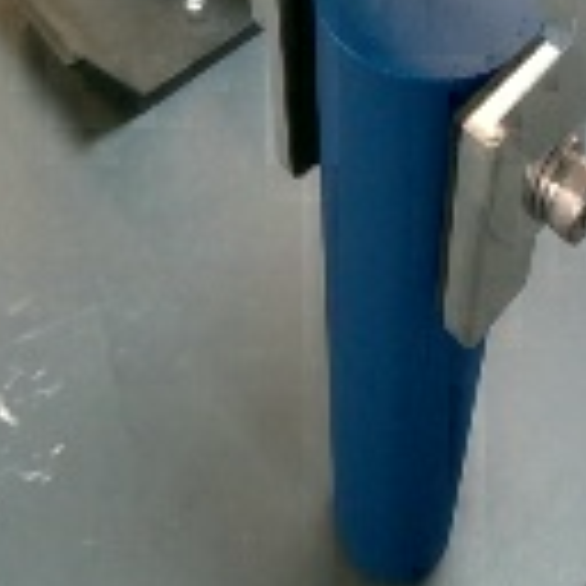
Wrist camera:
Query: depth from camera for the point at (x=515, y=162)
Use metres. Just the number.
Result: 0.109
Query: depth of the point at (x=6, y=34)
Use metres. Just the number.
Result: 0.383
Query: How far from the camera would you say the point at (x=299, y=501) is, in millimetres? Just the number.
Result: 243
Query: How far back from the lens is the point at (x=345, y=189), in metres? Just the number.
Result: 0.136
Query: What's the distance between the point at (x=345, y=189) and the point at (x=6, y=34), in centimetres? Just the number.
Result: 30.3
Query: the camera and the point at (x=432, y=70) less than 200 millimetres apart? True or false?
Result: True
